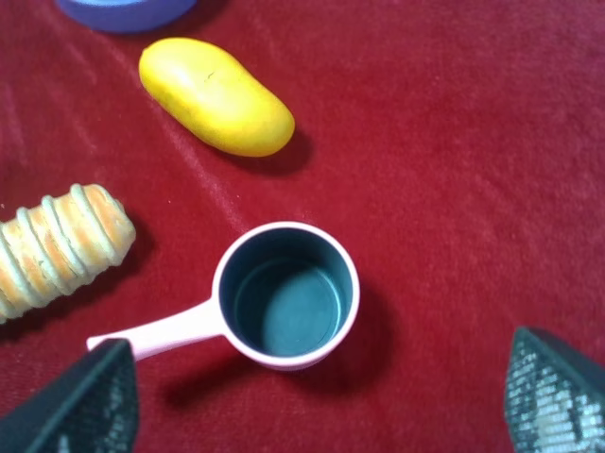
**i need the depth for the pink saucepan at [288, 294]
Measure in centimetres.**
around 39.4cm

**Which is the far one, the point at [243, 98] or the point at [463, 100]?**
the point at [463, 100]

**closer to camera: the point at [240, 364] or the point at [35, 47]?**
the point at [240, 364]

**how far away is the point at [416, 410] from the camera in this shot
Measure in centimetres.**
around 37.3cm

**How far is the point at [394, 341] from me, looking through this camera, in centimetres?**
around 38.8cm

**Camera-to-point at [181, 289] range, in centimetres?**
around 39.6cm

